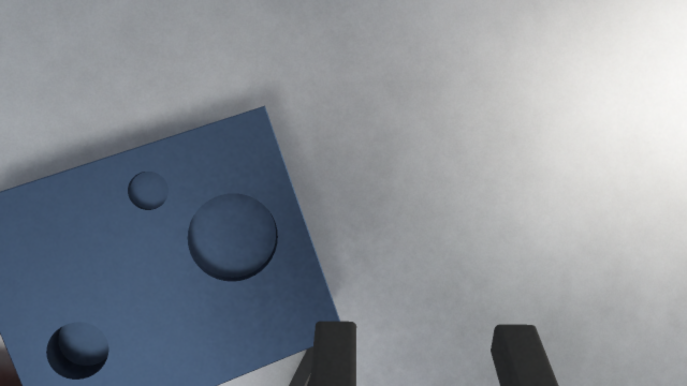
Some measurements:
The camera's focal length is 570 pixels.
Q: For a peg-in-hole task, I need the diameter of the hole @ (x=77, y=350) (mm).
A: ~22mm
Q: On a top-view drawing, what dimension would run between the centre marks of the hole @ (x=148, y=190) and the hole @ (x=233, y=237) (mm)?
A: ~37mm
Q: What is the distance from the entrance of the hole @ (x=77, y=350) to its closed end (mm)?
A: ~16mm
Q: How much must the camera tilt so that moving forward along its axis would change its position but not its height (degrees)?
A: ~78°
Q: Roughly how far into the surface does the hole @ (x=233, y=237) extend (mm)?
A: ~8mm
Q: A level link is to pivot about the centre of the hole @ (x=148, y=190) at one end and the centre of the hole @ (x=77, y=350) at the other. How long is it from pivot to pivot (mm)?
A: ~66mm
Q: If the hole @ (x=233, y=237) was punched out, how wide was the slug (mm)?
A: ~35mm
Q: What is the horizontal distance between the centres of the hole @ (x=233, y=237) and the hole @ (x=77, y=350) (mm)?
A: ~72mm
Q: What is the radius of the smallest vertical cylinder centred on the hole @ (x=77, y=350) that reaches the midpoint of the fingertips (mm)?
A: ~103mm
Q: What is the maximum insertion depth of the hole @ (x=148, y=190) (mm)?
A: ~6mm
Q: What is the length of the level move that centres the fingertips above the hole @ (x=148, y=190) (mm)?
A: ~77mm
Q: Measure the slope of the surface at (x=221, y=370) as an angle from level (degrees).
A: ~0°
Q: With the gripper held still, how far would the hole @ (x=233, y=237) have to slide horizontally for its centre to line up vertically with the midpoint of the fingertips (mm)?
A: ~40mm
